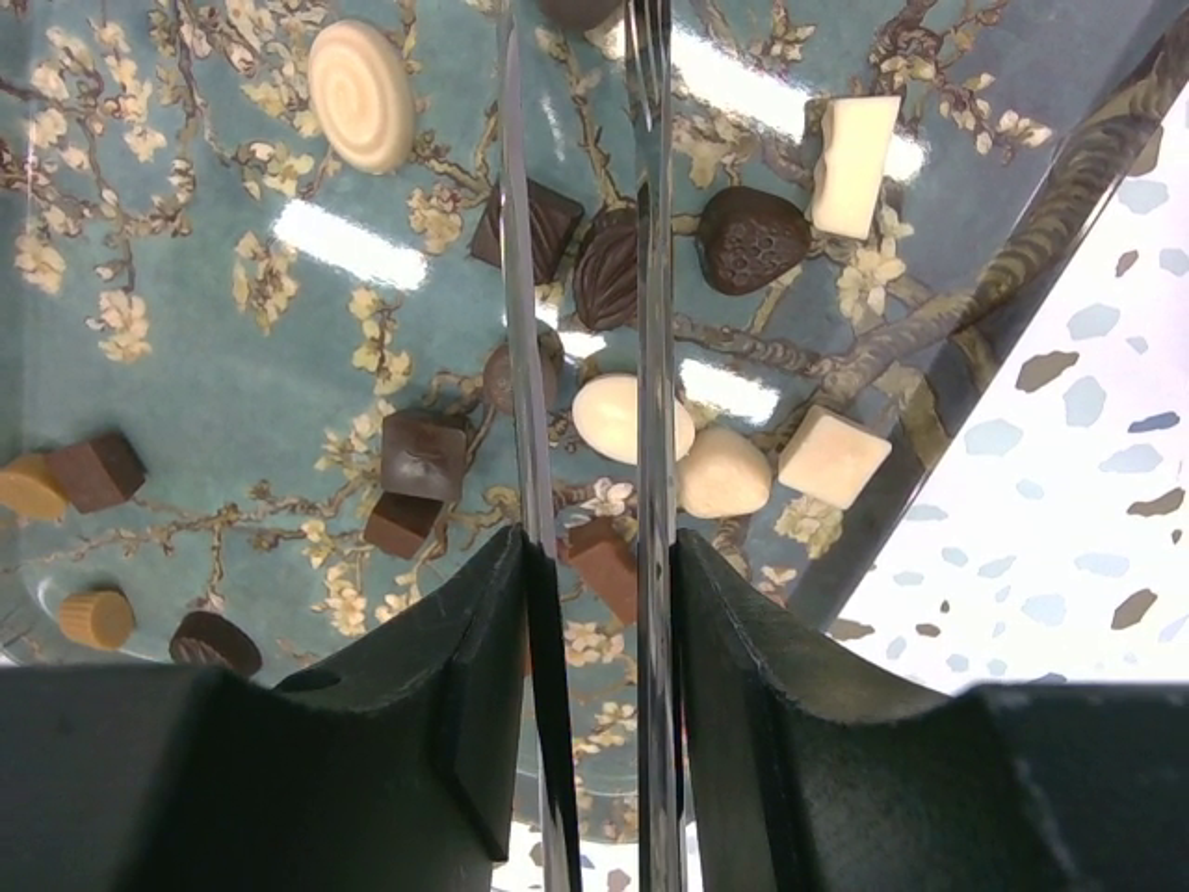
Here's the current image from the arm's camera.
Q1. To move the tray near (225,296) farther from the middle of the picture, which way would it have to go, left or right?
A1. Left

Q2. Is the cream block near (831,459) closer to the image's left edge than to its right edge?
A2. No

